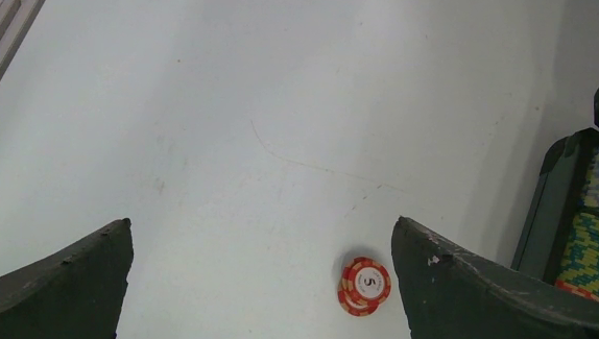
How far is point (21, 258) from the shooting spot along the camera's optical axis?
0.351 m

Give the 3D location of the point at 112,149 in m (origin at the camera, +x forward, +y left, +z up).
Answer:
(0.393, 0.169, 0.018)

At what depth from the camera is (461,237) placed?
0.446 meters

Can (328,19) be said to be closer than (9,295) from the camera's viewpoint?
No

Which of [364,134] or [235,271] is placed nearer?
[235,271]

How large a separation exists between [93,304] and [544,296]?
10.2 centimetres

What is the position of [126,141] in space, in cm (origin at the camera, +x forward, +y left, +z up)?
(39.8, 15.8, 2.6)

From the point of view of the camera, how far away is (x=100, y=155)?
1.276ft

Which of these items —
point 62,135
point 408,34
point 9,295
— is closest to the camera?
point 9,295

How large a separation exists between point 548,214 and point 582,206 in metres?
0.028

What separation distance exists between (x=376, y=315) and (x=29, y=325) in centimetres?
36.0

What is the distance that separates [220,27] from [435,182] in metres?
0.266

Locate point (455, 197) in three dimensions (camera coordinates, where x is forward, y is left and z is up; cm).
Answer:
(45.7, -15.3, -2.8)

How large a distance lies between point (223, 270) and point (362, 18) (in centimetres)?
30.5

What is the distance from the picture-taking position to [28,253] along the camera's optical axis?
35.3 cm

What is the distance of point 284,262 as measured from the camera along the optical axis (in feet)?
1.312

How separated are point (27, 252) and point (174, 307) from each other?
0.426ft

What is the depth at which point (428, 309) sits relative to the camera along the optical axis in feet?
0.387

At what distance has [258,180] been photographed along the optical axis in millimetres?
415

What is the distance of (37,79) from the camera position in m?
0.395

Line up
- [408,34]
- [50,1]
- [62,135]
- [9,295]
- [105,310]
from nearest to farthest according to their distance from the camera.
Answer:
1. [9,295]
2. [105,310]
3. [62,135]
4. [50,1]
5. [408,34]

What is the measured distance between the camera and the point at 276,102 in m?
0.442

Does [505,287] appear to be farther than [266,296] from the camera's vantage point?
No
